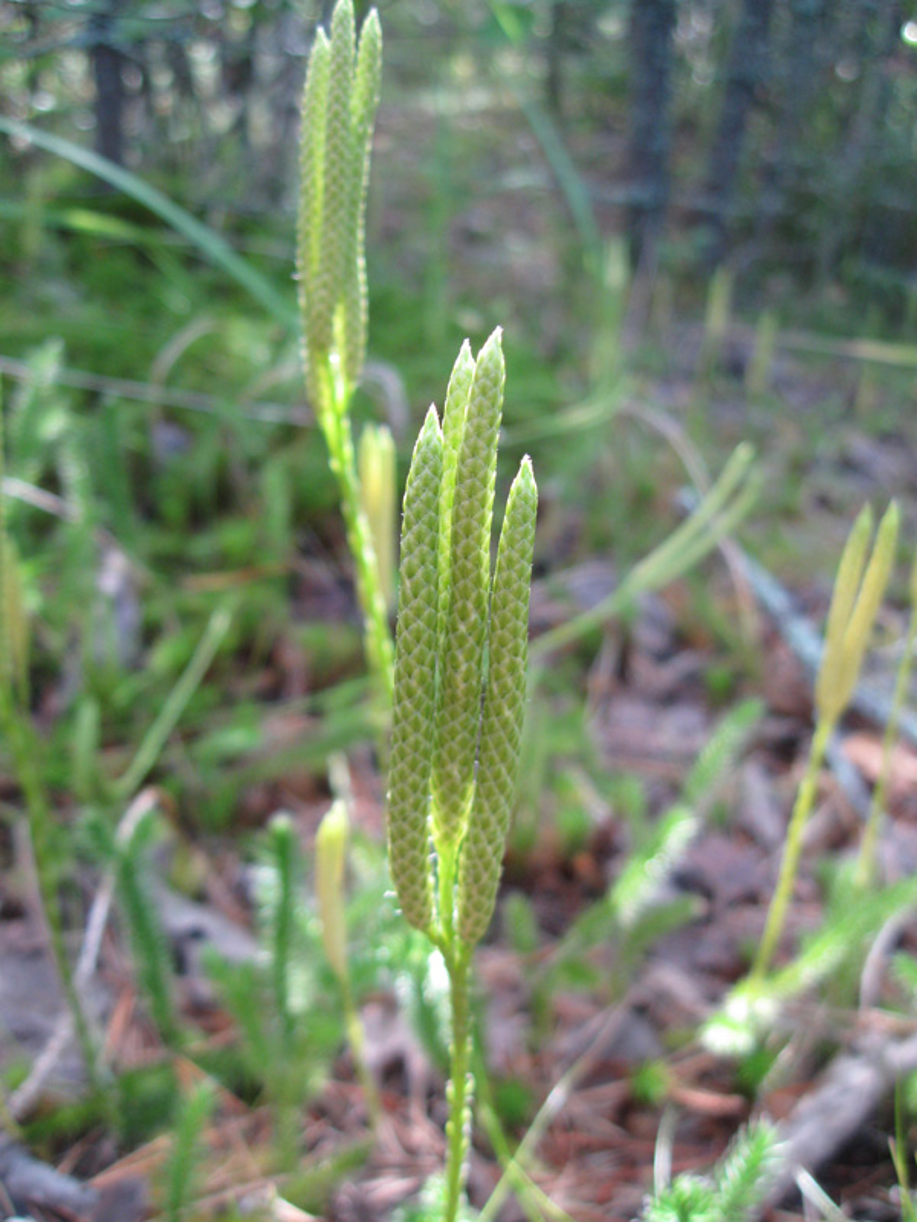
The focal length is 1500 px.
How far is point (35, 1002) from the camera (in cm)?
23.7
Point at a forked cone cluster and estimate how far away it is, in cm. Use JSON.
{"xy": [457, 660], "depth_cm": 13.3}
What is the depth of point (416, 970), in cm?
21.3
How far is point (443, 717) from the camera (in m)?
0.136
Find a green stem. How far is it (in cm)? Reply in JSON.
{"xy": [359, 536], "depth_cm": 18.0}
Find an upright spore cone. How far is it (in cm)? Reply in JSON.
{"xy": [465, 596], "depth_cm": 13.0}
